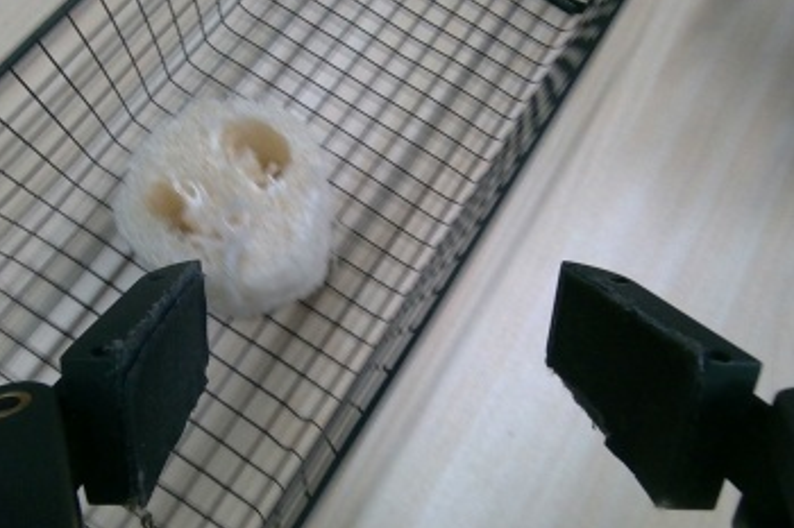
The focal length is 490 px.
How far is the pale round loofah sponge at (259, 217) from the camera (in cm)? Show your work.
Real size ~ 6.3 cm
Edges: (150, 139), (325, 265)
Apparent size = sqrt((325 - 150)**2 + (265 - 139)**2) = 216 px
Distance = focal length * real size / apparent size = 490 * 6.3 / 216 = 14.3 cm
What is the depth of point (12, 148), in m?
0.218
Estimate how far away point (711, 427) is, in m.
0.066
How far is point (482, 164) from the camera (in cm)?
23.9
